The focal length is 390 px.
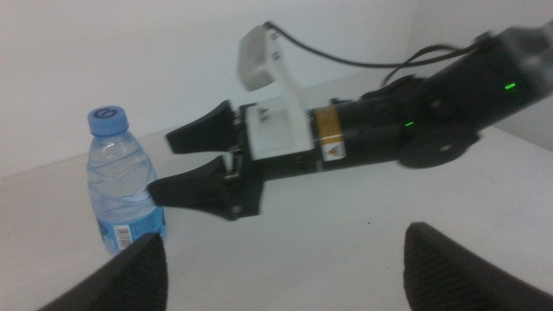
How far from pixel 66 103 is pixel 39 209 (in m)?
0.147

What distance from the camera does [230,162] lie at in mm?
312

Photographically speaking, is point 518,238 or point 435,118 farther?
point 518,238

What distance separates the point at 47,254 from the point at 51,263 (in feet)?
0.050

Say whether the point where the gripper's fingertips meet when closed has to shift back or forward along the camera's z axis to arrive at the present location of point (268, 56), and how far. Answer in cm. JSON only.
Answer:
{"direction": "forward", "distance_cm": 15.2}

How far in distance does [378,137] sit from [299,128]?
0.062m

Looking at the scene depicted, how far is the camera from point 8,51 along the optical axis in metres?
0.474

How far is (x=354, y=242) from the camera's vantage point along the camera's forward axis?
45.9 centimetres

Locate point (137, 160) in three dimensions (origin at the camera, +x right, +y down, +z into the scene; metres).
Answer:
(-0.133, 0.005, 0.377)

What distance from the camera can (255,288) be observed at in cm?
40.3

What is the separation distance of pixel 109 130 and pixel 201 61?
12.19 inches

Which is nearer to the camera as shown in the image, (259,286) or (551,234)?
(259,286)

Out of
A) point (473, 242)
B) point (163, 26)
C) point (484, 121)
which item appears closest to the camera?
point (484, 121)

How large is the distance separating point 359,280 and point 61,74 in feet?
1.491

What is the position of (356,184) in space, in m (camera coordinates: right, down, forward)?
(0.114, 0.041, 0.557)

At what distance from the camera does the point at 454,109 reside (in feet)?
0.943

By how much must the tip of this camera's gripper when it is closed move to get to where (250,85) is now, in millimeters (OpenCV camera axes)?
(-23, -82, 163)

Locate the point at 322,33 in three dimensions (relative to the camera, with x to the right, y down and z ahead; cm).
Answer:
(9.1, -23.7, 76.1)

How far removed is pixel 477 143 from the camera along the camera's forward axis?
649 mm

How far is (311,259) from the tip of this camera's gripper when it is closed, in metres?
0.331

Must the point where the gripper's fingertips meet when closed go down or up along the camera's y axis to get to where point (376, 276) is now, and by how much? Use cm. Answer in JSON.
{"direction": "down", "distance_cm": 9.7}

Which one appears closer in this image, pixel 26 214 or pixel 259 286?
pixel 259 286

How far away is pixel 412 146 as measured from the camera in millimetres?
299

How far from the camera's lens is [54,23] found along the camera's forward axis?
0.489m

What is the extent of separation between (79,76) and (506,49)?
0.504 metres

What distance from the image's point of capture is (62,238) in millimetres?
463

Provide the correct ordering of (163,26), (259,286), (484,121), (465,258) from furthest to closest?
1. (163,26)
2. (259,286)
3. (484,121)
4. (465,258)
